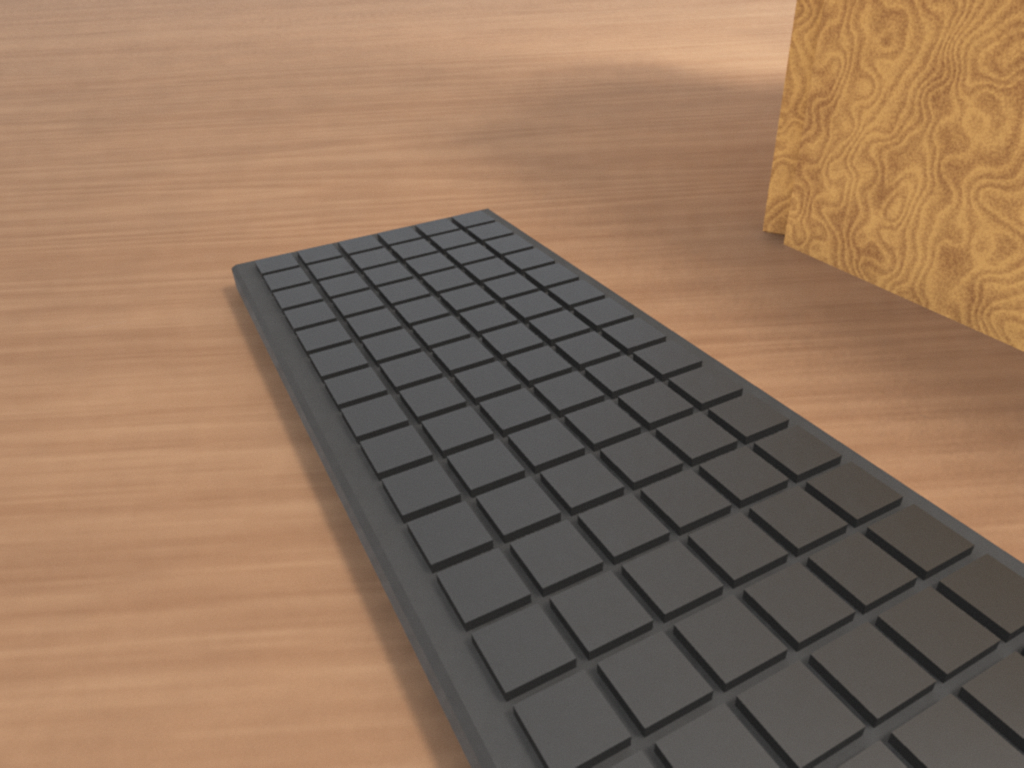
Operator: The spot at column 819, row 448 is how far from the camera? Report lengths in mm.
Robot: 201
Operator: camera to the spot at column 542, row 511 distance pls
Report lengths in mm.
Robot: 185
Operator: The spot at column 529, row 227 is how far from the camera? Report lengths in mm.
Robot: 391
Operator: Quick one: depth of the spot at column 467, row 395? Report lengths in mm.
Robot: 234
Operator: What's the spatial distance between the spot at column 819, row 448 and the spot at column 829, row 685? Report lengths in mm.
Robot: 73
